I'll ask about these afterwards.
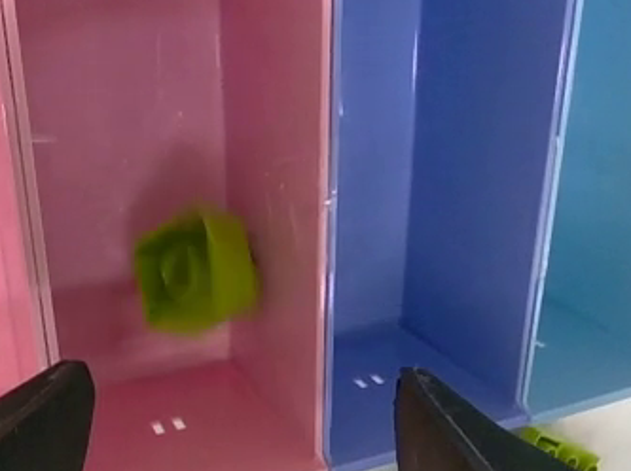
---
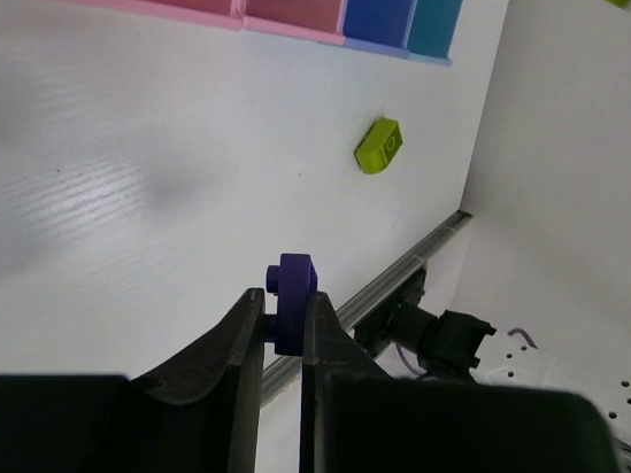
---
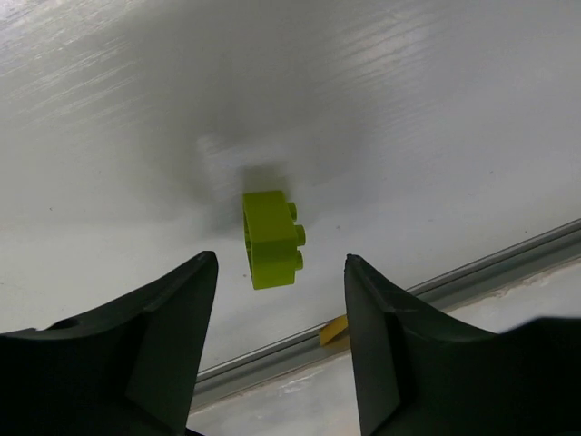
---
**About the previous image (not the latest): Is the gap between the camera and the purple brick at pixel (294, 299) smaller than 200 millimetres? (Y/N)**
Y

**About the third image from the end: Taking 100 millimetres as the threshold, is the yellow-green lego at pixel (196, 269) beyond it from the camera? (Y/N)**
Y

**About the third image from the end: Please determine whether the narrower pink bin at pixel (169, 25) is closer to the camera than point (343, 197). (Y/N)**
Y

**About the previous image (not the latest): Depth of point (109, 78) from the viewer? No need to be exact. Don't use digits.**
Two hundred twenty-two millimetres

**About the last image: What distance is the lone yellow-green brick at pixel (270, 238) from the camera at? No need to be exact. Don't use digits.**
One hundred forty-five millimetres

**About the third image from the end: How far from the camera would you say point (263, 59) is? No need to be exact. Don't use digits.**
Two hundred twelve millimetres

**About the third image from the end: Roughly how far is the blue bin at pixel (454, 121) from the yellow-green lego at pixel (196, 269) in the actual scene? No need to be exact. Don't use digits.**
One hundred one millimetres

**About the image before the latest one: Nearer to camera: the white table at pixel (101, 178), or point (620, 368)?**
The white table at pixel (101, 178)

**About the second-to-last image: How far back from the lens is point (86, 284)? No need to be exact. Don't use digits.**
Two hundred fifty-one millimetres

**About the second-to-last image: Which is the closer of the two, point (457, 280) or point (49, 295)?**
Point (49, 295)

